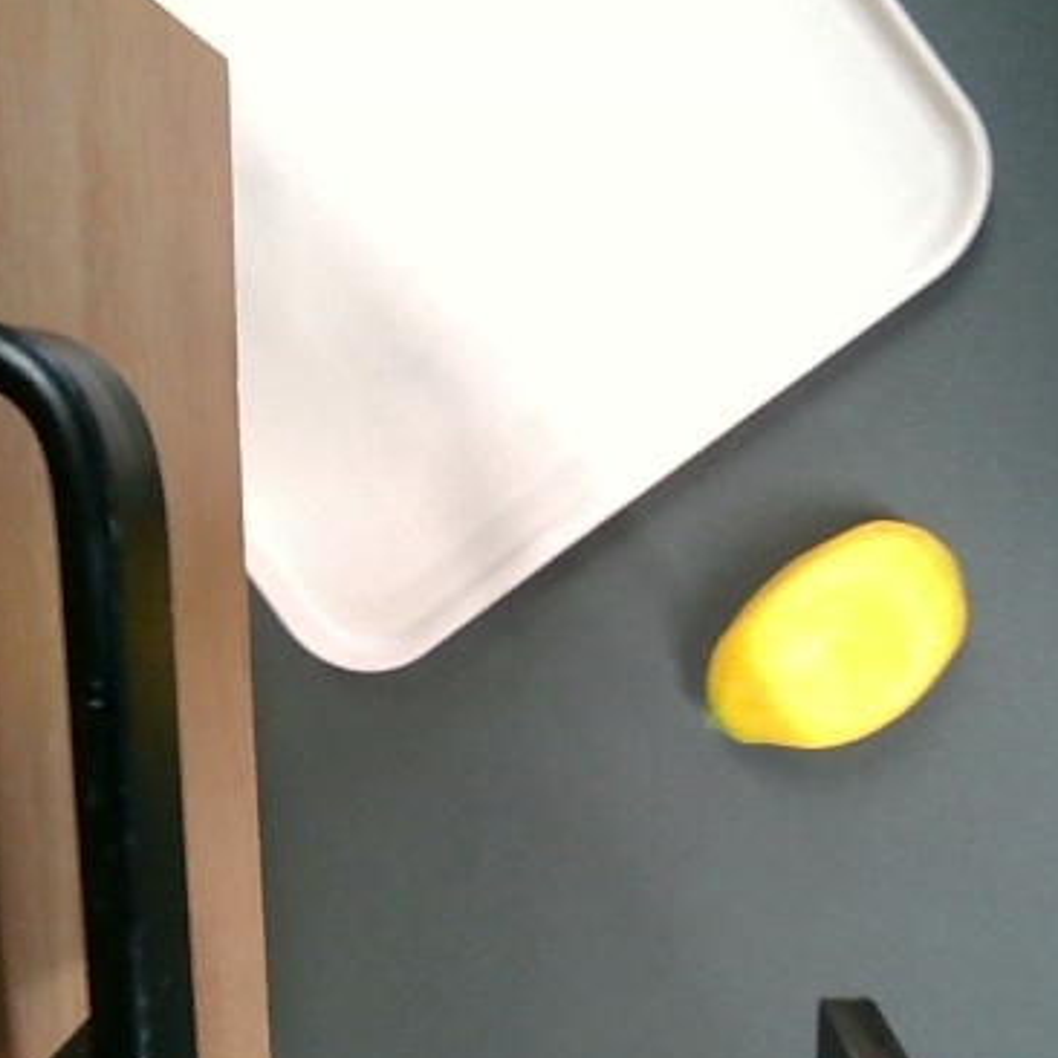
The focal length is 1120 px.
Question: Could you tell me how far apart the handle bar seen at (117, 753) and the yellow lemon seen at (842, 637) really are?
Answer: 9.8 inches.

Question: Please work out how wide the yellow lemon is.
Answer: 2.2 inches.

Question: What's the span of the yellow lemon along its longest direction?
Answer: 3.4 inches.

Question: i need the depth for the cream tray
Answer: 14.1 inches.

